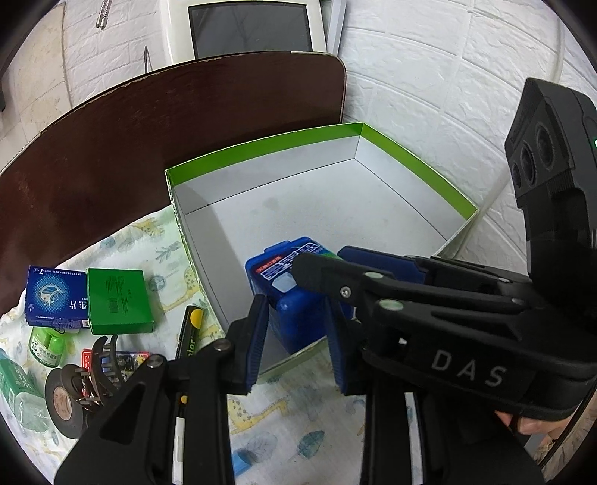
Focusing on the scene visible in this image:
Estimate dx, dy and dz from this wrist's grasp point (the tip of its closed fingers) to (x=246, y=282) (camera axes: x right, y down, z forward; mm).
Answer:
(-48, 0, 70)

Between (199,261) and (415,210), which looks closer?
(199,261)

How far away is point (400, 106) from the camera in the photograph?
0.761ft

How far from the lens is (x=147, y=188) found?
199 millimetres

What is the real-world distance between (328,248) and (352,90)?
0.241 meters

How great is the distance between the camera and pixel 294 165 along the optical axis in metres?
0.289

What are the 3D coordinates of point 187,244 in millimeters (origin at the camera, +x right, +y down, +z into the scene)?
(-78, 0, 146)

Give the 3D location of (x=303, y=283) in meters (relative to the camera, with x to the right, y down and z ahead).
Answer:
(0.002, 0.019, 0.108)

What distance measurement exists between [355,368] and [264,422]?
0.382 feet

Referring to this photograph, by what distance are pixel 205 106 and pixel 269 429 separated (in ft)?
0.938

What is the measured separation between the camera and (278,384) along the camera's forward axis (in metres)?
0.150

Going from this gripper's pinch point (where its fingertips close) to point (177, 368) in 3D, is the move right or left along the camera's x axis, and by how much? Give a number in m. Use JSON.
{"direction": "left", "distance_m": 0.044}

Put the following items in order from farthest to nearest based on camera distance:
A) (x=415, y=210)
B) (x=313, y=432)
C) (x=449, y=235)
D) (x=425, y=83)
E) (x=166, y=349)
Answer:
(x=415, y=210), (x=449, y=235), (x=425, y=83), (x=166, y=349), (x=313, y=432)

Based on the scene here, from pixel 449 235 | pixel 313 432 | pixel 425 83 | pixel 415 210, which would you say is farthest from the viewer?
pixel 415 210

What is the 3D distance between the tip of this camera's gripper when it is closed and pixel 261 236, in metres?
0.119

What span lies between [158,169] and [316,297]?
20.2 centimetres

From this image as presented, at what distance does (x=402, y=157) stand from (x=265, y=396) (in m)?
0.305

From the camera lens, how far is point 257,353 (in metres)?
0.084

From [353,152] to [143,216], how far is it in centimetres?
30.9

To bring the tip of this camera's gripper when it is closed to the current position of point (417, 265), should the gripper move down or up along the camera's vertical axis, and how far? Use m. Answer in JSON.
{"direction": "up", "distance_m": 0.023}

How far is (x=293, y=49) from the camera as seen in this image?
0.709ft

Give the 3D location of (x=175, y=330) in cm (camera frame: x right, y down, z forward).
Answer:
(-10.7, 7.5, 16.7)

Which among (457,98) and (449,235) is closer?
(457,98)

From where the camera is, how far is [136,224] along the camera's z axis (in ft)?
0.688

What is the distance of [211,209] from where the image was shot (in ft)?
0.823

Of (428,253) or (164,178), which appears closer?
(164,178)

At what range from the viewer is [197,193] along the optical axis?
0.764 feet
